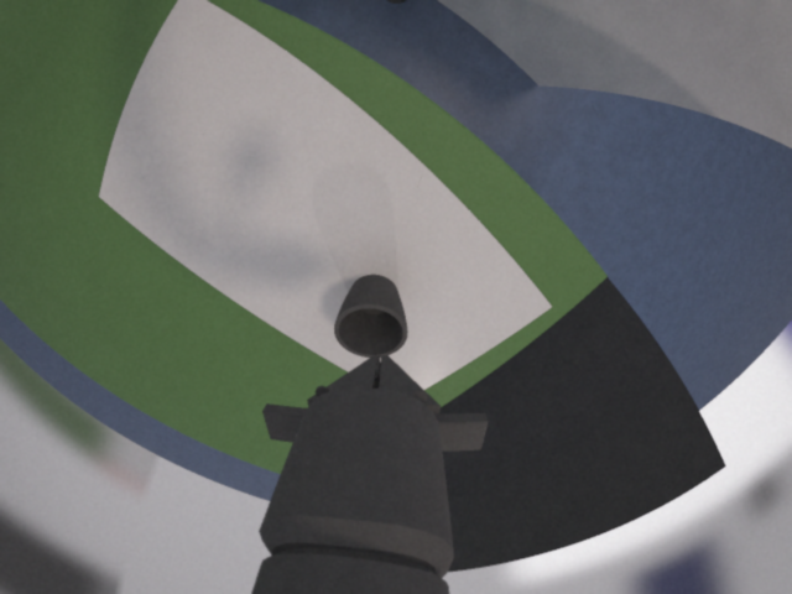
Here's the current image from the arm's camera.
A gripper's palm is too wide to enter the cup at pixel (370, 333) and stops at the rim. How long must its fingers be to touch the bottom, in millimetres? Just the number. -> 55
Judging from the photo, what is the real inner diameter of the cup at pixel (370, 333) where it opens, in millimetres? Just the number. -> 61
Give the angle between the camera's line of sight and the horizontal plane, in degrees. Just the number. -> 53
